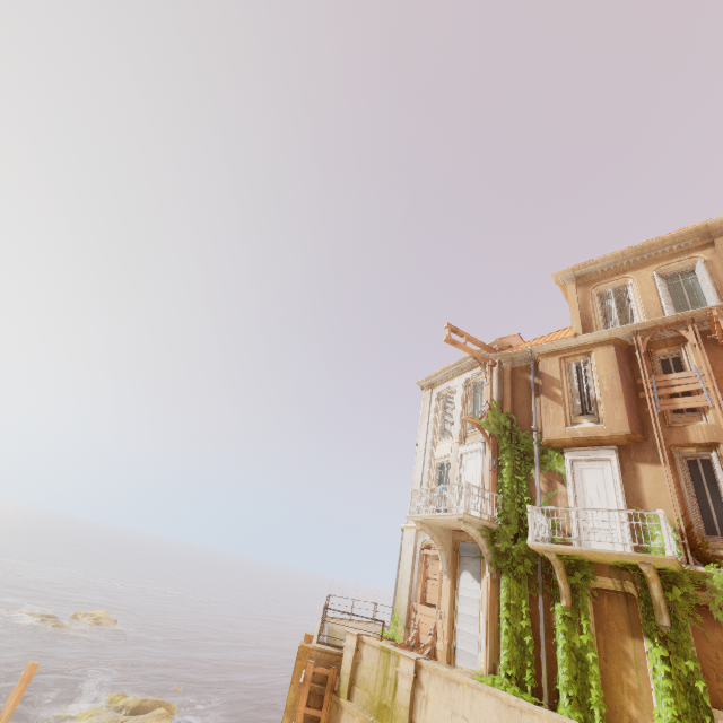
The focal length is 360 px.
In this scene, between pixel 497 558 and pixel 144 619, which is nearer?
pixel 497 558

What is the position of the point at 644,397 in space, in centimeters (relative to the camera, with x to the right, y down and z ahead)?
(1012, 127, 1293)

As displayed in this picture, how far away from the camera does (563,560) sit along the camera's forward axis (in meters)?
11.3

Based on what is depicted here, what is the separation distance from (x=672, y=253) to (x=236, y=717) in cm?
4124

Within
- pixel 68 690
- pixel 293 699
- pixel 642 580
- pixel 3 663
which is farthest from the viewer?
pixel 3 663

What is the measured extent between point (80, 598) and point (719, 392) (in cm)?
7869

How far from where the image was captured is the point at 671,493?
36.7 ft

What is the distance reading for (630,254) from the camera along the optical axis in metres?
15.6

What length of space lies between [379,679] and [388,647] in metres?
0.77

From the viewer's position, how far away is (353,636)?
10898 millimetres

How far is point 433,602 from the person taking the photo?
50.1 ft

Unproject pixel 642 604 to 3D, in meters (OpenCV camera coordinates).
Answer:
(7.85, 6.81, 10.11)

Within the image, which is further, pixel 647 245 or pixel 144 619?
pixel 144 619

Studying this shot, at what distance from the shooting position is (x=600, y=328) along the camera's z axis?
15336 millimetres

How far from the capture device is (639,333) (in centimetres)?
1399

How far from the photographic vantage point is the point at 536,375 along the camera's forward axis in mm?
16125

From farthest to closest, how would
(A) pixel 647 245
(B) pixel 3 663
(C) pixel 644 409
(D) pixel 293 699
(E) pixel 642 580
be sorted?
(B) pixel 3 663
(A) pixel 647 245
(C) pixel 644 409
(D) pixel 293 699
(E) pixel 642 580

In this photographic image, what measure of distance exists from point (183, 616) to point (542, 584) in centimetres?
6912

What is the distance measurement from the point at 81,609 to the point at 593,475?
2601 inches

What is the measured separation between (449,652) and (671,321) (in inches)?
582

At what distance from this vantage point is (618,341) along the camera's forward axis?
14.1 m

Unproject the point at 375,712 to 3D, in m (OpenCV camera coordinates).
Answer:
(0.37, 9.07, 9.35)

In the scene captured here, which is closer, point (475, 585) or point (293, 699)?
point (293, 699)
